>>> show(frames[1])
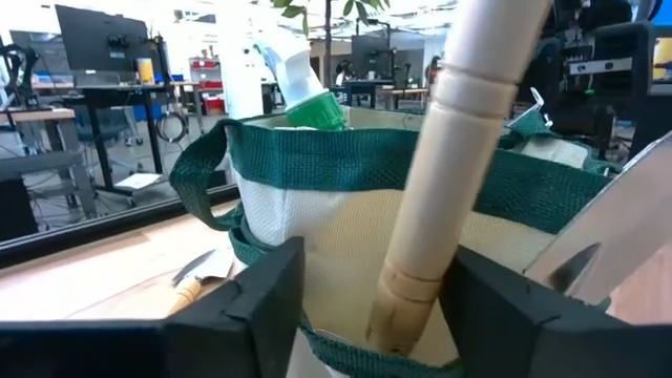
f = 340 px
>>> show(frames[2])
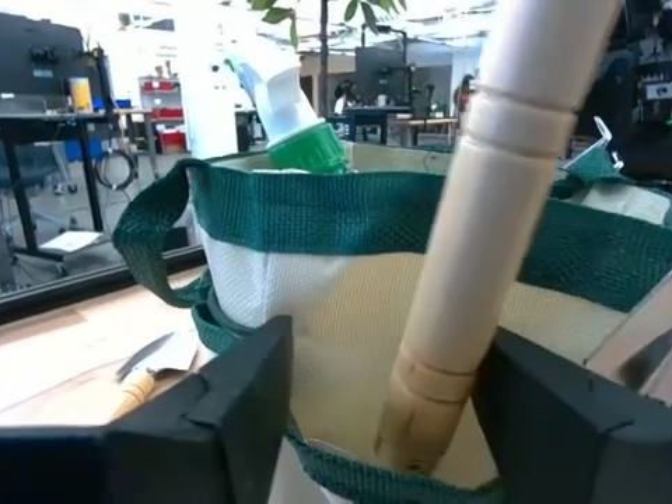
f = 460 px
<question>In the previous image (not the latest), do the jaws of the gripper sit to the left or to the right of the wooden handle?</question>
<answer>right</answer>
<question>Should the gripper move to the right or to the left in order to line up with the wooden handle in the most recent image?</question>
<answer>left</answer>
